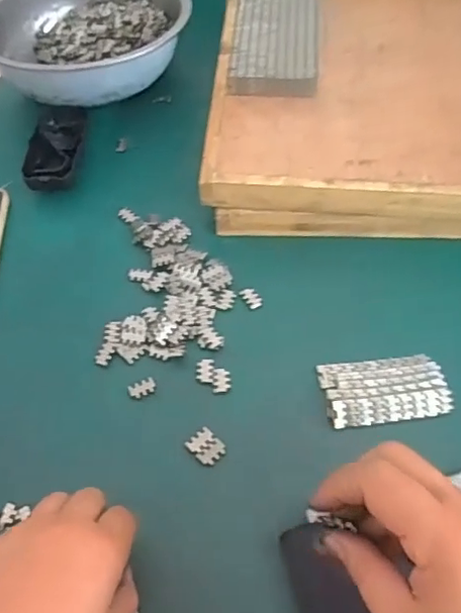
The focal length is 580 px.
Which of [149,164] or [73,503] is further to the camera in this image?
[149,164]

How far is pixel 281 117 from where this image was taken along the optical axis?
0.562 meters

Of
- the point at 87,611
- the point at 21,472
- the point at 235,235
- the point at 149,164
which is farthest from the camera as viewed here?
the point at 149,164

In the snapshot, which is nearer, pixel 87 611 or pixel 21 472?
pixel 87 611

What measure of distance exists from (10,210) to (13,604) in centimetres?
36.8

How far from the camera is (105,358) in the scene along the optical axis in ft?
1.485

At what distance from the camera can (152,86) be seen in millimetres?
646

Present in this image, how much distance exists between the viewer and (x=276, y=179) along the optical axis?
1.597ft

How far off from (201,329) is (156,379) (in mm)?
55

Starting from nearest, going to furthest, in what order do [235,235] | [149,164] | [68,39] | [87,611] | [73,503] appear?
[87,611] → [73,503] → [235,235] → [149,164] → [68,39]

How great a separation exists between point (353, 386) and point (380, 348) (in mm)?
50

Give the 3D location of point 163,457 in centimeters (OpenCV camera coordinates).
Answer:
(-4.8, 10.7, 40.8)

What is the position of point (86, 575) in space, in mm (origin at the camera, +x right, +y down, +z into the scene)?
(-74, 138, 295)

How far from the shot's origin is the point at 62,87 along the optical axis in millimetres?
582

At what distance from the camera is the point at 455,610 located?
23.5cm

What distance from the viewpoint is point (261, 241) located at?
1.710ft

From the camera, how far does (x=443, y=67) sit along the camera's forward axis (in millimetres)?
598

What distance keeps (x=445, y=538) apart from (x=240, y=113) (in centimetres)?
43.7

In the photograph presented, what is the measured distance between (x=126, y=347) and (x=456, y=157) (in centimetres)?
33.9

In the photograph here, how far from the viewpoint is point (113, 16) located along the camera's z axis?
0.682 m

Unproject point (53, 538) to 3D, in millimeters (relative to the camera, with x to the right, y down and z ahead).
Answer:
(-93, 122, 301)

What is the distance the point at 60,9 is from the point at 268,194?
40.8 cm

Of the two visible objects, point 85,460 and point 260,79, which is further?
point 260,79
